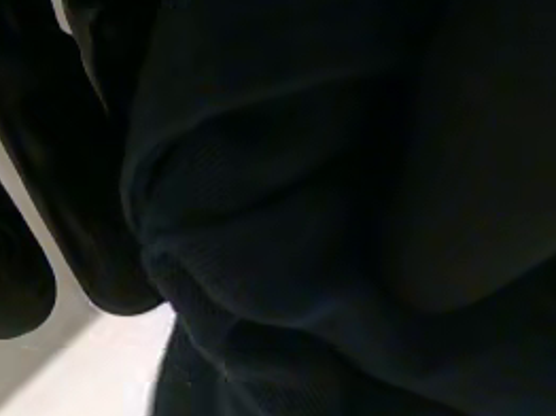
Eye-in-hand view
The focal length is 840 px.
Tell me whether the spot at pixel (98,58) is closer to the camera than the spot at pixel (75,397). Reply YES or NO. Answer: YES
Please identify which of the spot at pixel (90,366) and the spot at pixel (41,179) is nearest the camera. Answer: the spot at pixel (41,179)
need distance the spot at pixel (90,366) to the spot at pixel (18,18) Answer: around 51.3 cm
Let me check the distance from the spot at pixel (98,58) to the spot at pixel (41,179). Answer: around 2.3 cm
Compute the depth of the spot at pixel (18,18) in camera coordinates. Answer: around 12.7 cm
